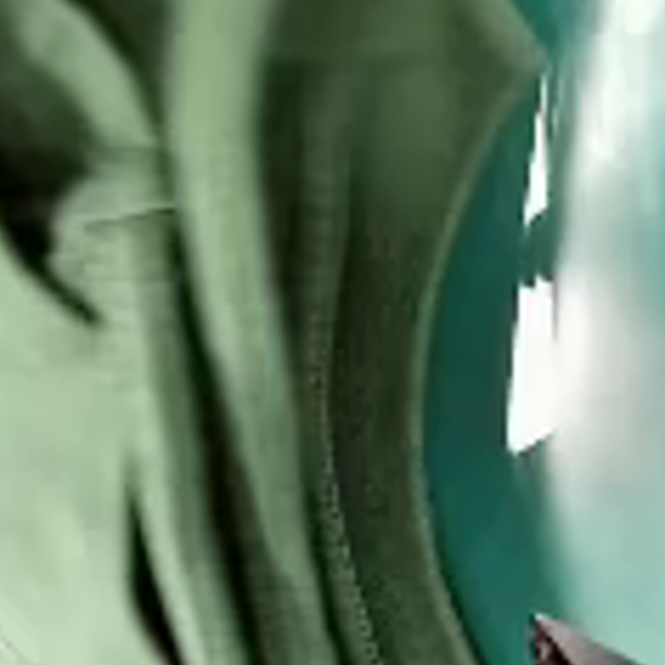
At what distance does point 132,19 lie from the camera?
8.37 inches

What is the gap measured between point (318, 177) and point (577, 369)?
0.179 ft

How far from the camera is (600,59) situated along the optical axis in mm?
203

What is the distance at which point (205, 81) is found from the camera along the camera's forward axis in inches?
7.87

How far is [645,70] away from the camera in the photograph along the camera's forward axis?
0.659 feet

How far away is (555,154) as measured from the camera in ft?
0.693

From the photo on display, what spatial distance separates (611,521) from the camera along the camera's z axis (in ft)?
0.751

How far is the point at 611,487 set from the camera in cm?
22.7

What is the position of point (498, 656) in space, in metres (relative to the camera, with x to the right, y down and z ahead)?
(0.031, 0.060, 0.240)

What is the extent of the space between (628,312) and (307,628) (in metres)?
0.075

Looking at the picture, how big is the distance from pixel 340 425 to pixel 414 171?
0.043 m

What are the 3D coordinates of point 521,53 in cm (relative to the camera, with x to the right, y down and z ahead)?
(2.8, -4.2, 20.7)

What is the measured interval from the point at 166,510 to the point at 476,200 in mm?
71

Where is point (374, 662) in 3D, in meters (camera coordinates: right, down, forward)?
(0.008, 0.060, 0.233)

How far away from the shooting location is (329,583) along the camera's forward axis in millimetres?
224

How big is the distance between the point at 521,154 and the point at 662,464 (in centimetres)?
5.6

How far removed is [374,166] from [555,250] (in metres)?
0.032

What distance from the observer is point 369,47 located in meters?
0.207
